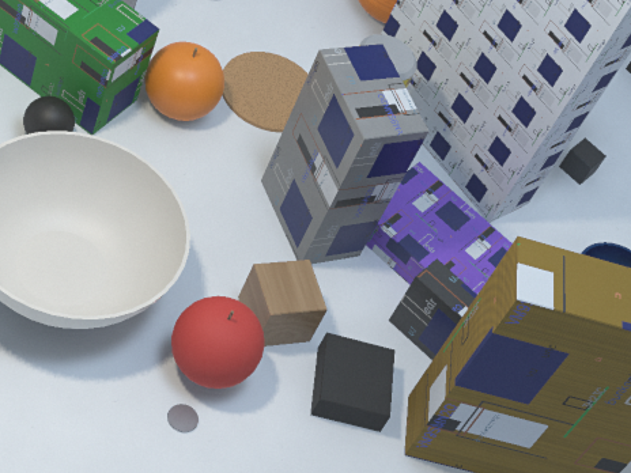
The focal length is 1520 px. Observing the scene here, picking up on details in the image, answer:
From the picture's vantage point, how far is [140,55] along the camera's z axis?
4.238 feet

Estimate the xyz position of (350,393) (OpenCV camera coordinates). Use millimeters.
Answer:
(28, 125, 1210)

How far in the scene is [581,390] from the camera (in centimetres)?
112.7

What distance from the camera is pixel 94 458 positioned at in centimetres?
113.6

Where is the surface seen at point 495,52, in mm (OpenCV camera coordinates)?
(156, -160, 1319)

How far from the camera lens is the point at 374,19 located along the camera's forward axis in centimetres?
152.2

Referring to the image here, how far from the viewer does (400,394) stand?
1.26 meters

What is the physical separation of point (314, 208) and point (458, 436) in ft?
0.74

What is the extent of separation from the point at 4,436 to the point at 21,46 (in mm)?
359

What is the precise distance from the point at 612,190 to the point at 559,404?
393mm

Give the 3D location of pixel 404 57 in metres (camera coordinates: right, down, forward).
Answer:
(0.076, -0.153, 1.301)

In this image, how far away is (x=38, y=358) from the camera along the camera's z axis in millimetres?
1173

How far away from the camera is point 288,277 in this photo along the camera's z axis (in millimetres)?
1229

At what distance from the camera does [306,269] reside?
124.0 centimetres

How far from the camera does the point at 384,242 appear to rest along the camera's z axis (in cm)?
132.3
